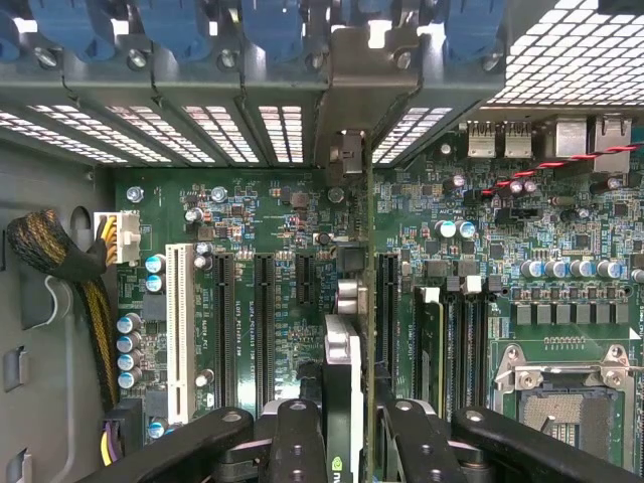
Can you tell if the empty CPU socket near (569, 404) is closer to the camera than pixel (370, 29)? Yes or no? No.
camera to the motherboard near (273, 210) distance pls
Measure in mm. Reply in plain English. From the viewpoint of this photo, the motherboard near (273, 210) is 201 mm away.
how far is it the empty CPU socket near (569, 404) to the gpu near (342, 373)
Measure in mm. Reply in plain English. Measured in 3D, the distance from the empty CPU socket near (569, 404) to the gpu near (342, 373) is 154 mm.
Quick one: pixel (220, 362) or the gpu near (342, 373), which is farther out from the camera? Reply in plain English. Between the gpu near (342, 373) and pixel (220, 362), the one lying at greater depth is pixel (220, 362).
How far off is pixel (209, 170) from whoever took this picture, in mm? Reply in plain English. The distance between the lens and pixel (209, 170) is 199 mm.
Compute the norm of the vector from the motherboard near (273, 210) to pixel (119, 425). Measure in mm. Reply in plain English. Measured point to point, the motherboard near (273, 210) and pixel (119, 425) are 124 mm apart.
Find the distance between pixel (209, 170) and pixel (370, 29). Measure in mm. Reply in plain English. The estimated distance from pixel (370, 29) to pixel (209, 170) is 129 mm.
